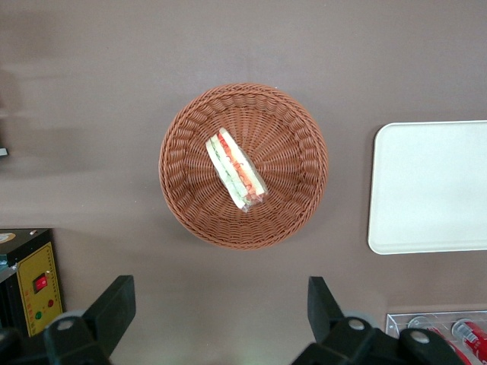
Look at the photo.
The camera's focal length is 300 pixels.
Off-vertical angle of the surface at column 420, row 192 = 90°
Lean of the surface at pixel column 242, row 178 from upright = 52°
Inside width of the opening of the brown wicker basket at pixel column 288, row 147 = 10.7 inches
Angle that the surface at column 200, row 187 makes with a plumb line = 90°
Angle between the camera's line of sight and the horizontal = 78°
